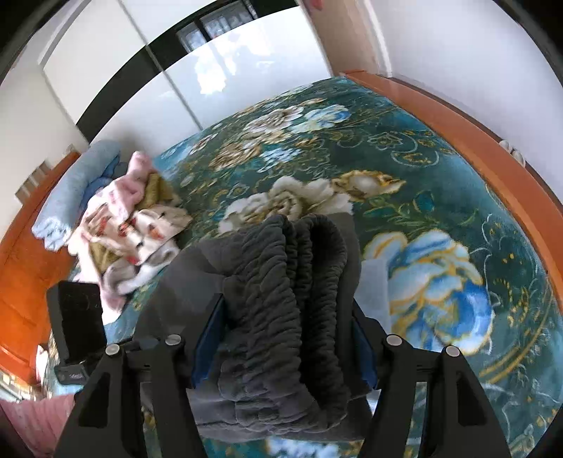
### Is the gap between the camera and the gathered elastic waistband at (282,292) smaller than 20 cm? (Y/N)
Y.

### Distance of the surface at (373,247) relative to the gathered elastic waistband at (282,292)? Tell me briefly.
The distance is about 21.0 cm.

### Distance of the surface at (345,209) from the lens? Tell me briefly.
Depth: 32.9 cm.

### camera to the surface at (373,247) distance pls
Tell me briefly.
Roughly 26.8 cm.

